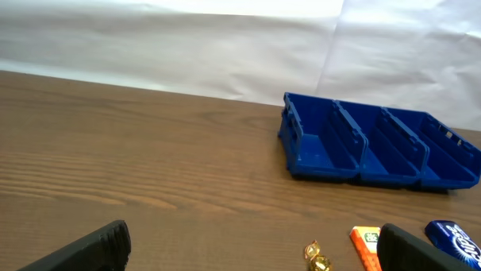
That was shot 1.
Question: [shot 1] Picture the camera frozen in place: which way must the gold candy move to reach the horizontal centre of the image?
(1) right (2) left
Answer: (2)

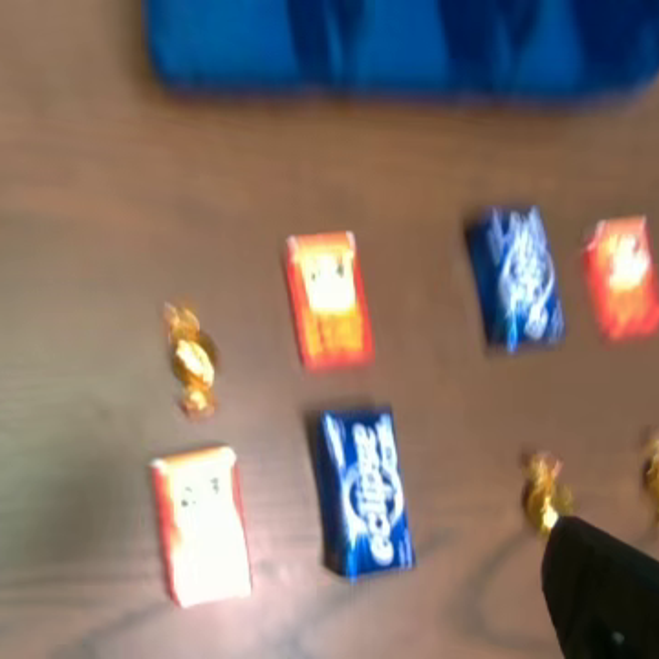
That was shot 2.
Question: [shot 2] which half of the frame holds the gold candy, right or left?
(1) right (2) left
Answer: (2)

